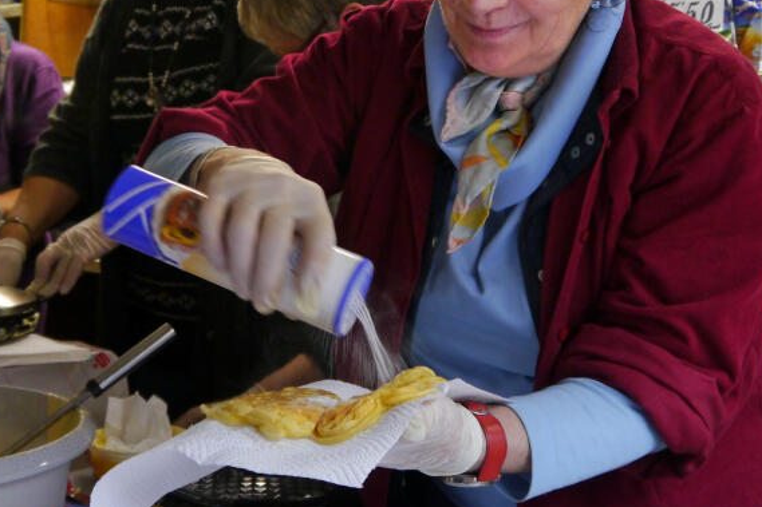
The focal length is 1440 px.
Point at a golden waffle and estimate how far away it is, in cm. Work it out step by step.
Location: (322, 407)
Opposite edges: (209, 418), (442, 383)
Apparent size = sqrt((442 - 209)^2 + (418 - 383)^2) = 236 px
Real size: about 16.9 cm
Depth = focal length * real size / apparent size = 1440 * 16.9 / 236 = 103.1 cm
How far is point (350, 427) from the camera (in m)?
1.00
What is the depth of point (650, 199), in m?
1.19
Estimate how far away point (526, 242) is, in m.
1.25
